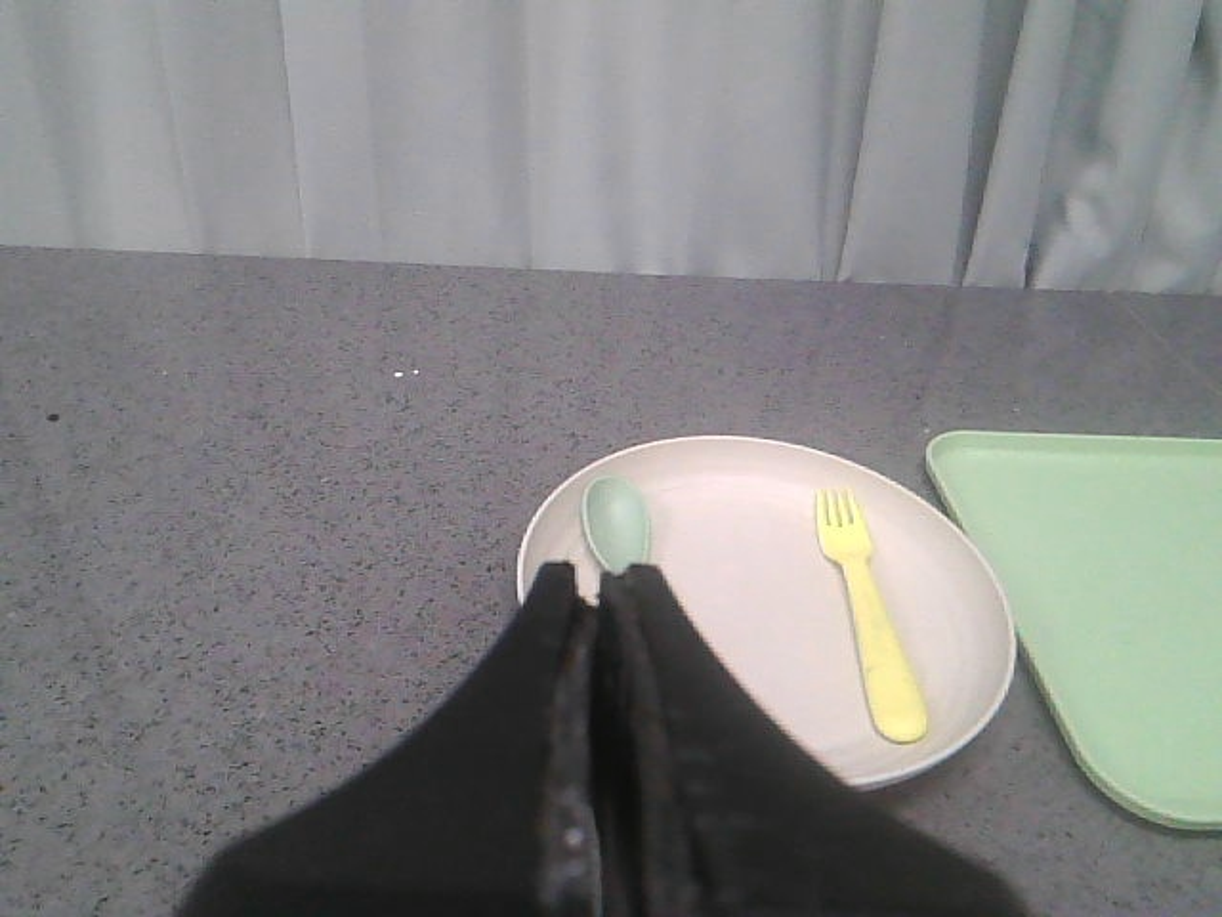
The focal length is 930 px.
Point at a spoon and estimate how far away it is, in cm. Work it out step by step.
Pixel: (613, 505)
Opposite edges: (583, 530), (647, 519)
Span in pixels = sqrt((647 - 583)^2 + (530 - 519)^2) = 65 px
Actual span: about 3.4 cm
Distance from the camera = focal length * actual span / span in pixels = 930 * 3.4 / 65 = 48.6 cm
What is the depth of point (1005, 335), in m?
0.728
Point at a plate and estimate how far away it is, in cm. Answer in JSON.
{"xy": [732, 497], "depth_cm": 51.5}
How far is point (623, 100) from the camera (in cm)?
71.3
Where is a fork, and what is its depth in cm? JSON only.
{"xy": [892, 692], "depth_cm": 40.0}
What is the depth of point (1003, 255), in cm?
79.5
